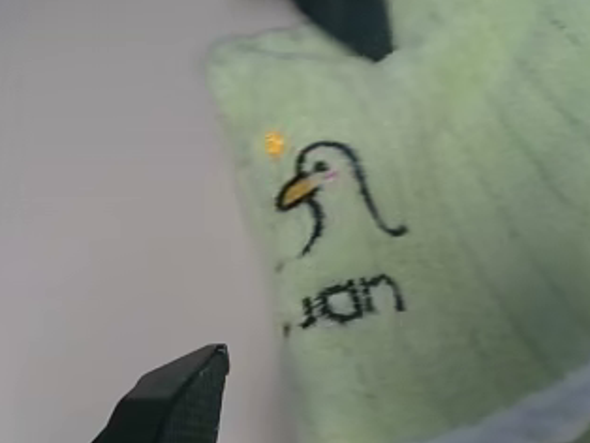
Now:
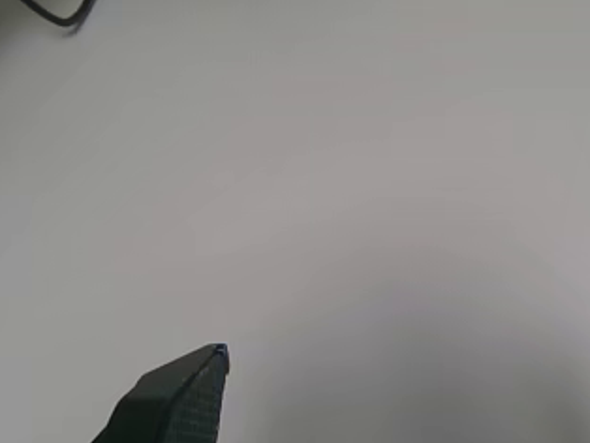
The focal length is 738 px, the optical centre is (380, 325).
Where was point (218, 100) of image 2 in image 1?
out of view
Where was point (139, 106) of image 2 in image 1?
out of view
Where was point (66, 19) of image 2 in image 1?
out of view
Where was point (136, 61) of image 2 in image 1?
out of view
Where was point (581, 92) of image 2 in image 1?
out of view
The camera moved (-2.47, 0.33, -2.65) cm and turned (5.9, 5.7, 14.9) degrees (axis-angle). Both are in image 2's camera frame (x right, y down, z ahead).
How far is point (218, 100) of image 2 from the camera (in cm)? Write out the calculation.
Same point in image 1: out of view, so can't triangulate
Depth: about 33.2 cm
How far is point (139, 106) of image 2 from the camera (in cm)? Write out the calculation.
Same point in image 1: out of view, so can't triangulate
Depth: about 33.8 cm
